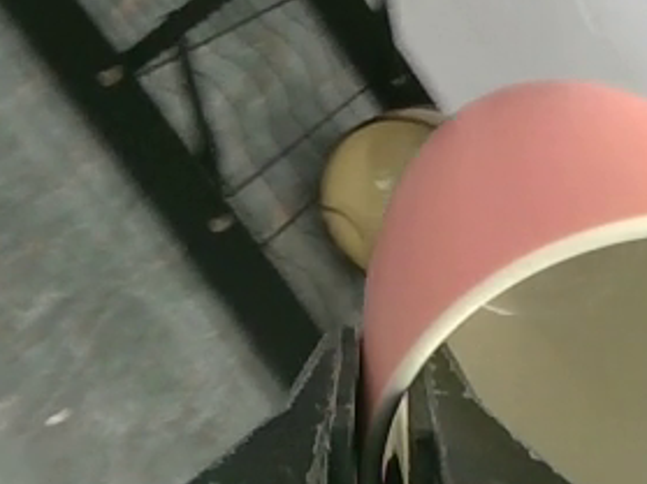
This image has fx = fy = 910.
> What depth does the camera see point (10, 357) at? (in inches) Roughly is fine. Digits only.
17
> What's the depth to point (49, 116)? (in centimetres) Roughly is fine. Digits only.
52
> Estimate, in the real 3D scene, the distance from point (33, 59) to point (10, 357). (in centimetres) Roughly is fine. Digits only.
18
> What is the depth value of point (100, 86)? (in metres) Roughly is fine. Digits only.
0.48
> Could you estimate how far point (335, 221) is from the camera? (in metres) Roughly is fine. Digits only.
0.64
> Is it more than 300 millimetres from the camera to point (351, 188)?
yes
